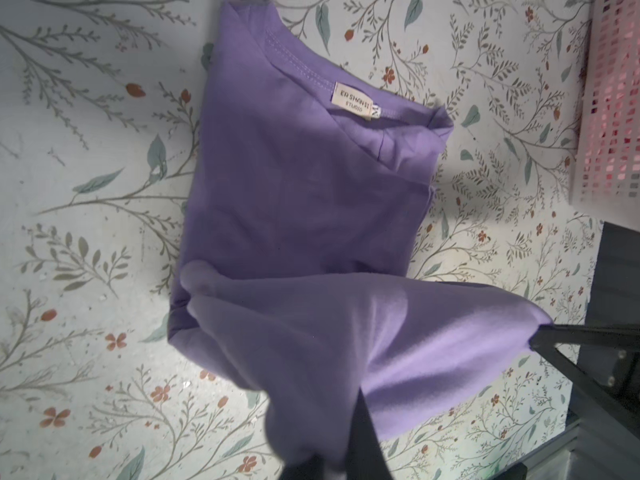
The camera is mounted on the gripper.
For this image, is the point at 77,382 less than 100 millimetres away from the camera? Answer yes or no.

no

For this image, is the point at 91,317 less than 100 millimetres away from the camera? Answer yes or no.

no

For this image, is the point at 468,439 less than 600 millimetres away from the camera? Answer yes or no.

yes

